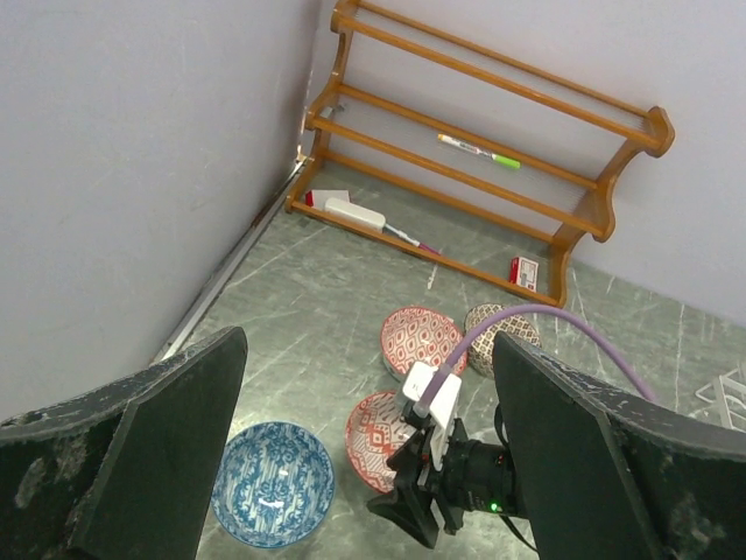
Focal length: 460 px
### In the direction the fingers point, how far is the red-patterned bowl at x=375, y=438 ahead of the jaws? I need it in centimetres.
~12.7 cm.

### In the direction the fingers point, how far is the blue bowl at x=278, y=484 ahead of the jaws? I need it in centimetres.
~6.5 cm.

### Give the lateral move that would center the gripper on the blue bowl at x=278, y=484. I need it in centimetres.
Left by 10.2 cm.

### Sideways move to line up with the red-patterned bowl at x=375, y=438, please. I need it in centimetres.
Right by 0.2 cm.

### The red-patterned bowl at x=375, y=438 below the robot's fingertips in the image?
Yes.

